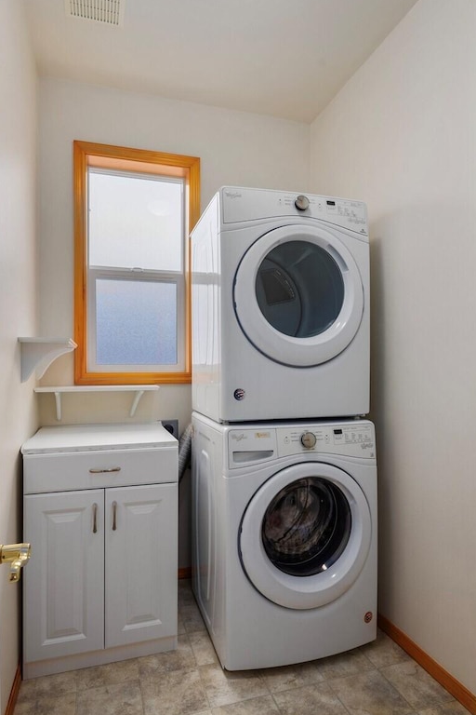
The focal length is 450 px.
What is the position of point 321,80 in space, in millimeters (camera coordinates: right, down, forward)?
(433, -1431, 2405)

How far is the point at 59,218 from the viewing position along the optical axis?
2394mm

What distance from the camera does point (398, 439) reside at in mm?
1929

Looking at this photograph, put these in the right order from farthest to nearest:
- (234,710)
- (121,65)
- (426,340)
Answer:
(121,65), (426,340), (234,710)

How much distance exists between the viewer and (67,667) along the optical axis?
1.71 m

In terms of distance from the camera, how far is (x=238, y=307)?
5.64 feet

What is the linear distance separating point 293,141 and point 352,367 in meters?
1.65

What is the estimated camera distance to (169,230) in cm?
263

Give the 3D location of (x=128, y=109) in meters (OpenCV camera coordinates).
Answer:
(-0.59, -1.33, 2.51)

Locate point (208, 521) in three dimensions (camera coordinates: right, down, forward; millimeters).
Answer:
(-128, 718, 1922)

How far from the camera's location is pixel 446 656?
1.59 metres

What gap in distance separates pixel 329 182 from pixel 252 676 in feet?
7.98

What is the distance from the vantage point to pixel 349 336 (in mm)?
1838

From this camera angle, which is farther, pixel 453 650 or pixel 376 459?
pixel 376 459

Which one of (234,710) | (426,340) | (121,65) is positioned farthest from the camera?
(121,65)

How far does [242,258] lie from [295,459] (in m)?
0.80

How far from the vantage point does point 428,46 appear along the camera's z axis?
5.94 feet

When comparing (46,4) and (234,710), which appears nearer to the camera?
(234,710)

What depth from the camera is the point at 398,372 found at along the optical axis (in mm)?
1941

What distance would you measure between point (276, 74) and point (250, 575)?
7.73 ft

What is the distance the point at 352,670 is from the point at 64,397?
1.81 meters

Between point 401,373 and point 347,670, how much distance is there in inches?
47.6
